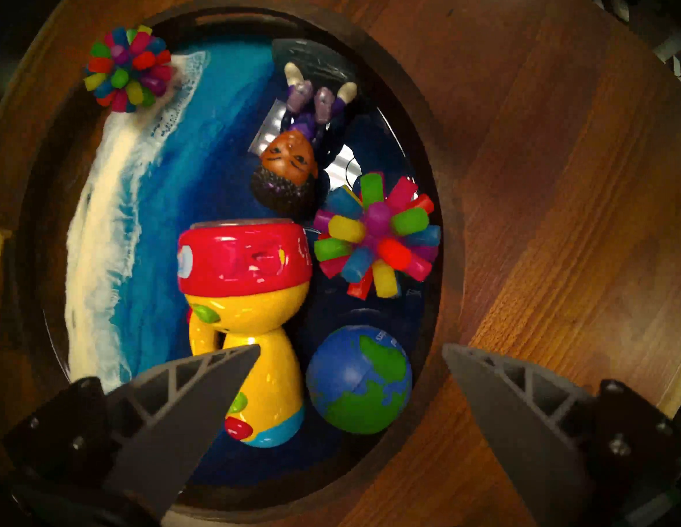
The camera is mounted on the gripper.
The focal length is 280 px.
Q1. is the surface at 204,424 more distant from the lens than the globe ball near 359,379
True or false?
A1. False.

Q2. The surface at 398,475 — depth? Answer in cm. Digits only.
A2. 21.3

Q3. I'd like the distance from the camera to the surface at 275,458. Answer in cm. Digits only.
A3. 21.3

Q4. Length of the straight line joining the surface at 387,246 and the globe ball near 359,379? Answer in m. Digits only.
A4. 0.070

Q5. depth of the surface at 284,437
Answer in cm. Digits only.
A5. 16.3

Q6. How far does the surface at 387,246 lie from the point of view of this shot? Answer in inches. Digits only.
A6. 5.5

